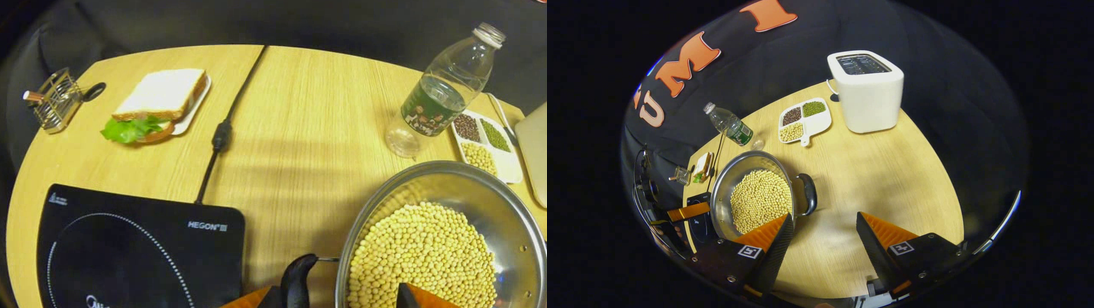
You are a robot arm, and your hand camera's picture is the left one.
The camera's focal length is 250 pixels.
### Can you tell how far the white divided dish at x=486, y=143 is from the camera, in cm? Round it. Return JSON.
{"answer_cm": 31}

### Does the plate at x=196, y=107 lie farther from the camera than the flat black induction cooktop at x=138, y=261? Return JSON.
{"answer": true}

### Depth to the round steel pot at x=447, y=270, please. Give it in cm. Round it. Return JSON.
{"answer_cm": 19}

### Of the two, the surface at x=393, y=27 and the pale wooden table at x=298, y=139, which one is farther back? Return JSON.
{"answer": "surface at x=393, y=27"}

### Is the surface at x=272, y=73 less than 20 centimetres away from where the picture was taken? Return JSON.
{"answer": false}

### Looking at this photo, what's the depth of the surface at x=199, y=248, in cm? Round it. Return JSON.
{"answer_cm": 19}

